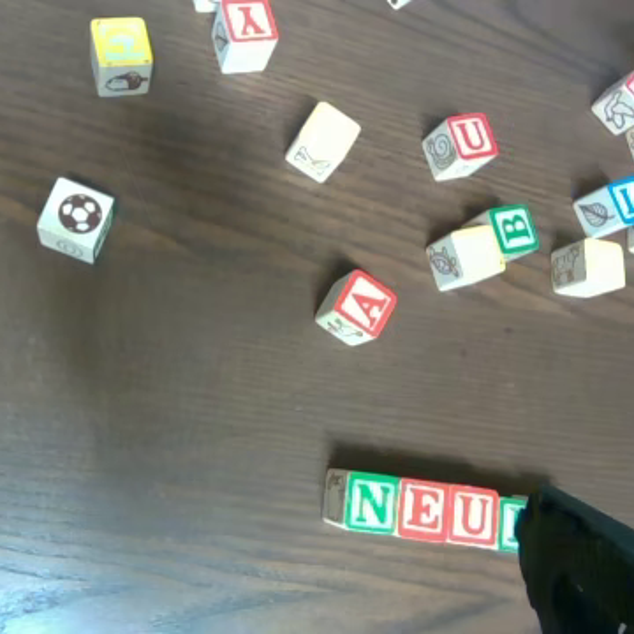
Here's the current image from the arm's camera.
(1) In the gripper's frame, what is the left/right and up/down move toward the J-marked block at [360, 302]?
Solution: right by 6.8 centimeters and down by 5.9 centimeters
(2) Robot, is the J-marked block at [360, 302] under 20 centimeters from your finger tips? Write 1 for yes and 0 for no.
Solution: 0
